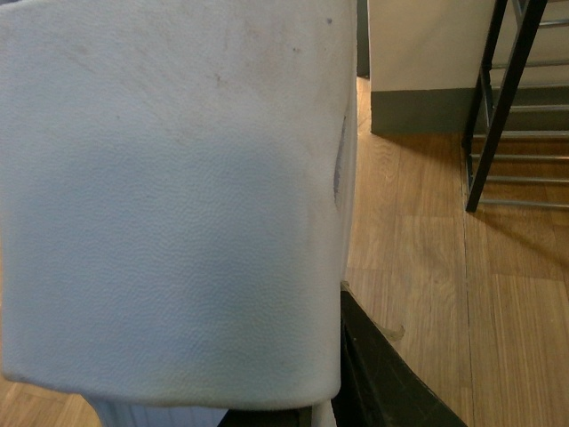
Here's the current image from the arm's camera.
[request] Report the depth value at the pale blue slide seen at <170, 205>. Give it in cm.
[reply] Its depth is about 6.0 cm.
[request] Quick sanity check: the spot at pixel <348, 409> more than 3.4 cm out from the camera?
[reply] yes
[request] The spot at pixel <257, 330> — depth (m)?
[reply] Estimated at 0.061 m.
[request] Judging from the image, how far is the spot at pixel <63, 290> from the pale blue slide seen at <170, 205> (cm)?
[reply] roughly 2.4 cm
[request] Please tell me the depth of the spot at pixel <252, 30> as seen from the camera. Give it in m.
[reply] Around 0.063 m.
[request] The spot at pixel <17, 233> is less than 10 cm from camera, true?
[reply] yes
